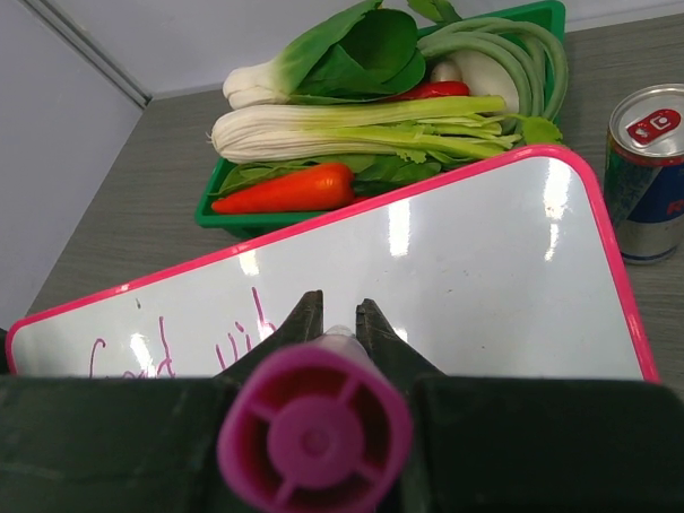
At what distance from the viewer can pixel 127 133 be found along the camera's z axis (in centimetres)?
82.4

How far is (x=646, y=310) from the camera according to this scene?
31.5cm

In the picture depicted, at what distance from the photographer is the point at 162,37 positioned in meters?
0.712

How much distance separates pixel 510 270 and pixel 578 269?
29 millimetres

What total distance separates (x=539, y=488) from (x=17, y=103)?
0.892 m

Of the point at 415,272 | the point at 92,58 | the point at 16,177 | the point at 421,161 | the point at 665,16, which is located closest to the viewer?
the point at 415,272

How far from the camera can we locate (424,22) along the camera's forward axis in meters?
0.499

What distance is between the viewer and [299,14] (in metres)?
0.583

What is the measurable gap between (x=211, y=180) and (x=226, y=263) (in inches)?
10.95

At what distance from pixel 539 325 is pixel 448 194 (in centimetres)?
7.5

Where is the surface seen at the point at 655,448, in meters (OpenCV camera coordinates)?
(0.022, 0.014, 0.031)

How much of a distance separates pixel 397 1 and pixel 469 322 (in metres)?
0.448

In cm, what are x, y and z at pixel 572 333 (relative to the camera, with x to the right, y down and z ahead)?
(10.4, 3.5, 19.7)

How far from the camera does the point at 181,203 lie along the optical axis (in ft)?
2.052

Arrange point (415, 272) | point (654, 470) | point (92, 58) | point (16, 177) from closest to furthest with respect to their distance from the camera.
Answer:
point (654, 470) → point (415, 272) → point (16, 177) → point (92, 58)

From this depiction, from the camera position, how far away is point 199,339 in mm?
273

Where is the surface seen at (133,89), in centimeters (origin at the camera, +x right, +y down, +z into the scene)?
(-39.9, -32.0, 84.4)

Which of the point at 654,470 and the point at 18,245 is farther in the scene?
the point at 18,245

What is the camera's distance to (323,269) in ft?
0.790

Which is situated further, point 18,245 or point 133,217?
point 18,245

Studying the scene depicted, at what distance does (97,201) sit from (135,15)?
11.86 inches

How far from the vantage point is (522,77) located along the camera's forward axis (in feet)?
1.161

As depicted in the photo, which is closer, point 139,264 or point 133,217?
point 139,264
